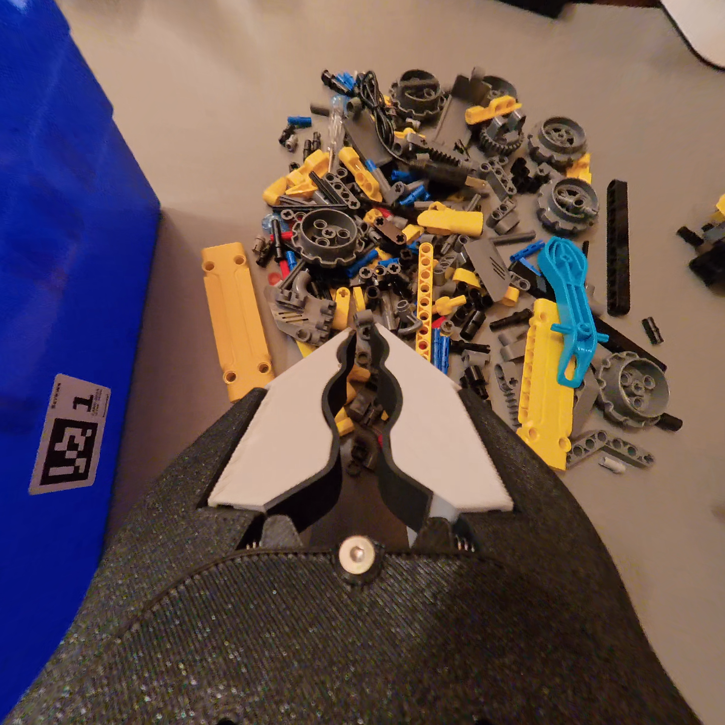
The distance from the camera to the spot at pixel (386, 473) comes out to 2.8 inches.
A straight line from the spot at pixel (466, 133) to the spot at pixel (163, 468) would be 10.8 inches long.
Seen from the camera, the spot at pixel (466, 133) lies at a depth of 8.3 inches.
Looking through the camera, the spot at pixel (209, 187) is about 7.5 inches away.
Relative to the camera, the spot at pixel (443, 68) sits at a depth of 9.4 inches.
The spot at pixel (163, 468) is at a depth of 5.6 inches.
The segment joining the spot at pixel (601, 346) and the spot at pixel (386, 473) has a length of 6.9 inches.
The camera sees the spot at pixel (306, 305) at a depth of 6.1 inches.
